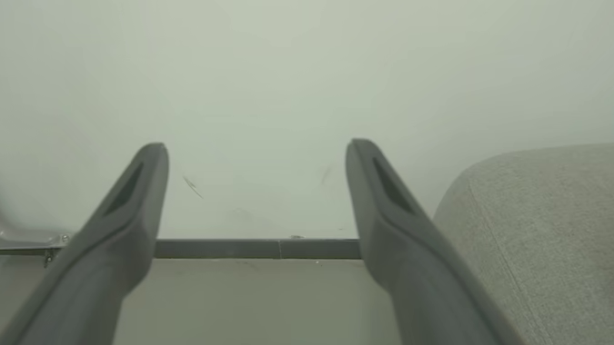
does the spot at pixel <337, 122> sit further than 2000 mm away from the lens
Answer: No
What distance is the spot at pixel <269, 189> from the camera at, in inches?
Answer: 35.1 in
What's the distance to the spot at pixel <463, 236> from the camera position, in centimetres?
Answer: 50.0 cm
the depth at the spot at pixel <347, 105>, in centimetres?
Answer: 79.5 cm
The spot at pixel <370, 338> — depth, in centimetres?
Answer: 78.2 cm
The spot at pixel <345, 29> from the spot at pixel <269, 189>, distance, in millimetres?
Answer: 339 mm
